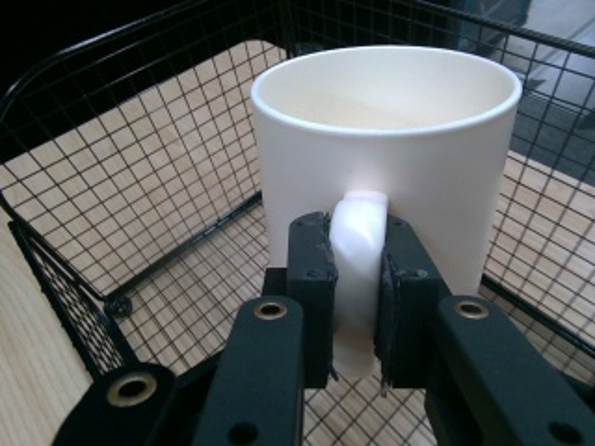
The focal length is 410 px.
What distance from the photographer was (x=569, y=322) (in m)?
0.230

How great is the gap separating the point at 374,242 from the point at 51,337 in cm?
29.0

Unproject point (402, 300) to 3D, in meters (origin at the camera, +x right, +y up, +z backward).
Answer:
(0.019, -0.014, -0.071)

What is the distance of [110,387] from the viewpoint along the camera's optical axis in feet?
0.186

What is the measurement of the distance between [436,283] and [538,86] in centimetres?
166.7

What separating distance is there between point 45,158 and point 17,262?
0.136 metres

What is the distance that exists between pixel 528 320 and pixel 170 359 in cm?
22.7

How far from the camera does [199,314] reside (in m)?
0.279

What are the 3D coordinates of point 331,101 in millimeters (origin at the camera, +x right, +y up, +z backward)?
(15, 53, -174)

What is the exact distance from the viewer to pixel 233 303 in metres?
0.281

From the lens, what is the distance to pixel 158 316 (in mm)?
284

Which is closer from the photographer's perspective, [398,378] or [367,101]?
[398,378]

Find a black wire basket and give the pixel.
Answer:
[105,168]

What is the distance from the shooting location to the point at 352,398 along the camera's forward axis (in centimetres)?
22.8

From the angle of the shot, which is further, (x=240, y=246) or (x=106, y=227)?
(x=106, y=227)

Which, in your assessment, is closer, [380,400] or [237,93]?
[380,400]

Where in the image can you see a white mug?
(385, 158)

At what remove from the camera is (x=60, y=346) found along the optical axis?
0.282 metres

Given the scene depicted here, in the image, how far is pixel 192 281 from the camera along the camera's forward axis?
29.9cm
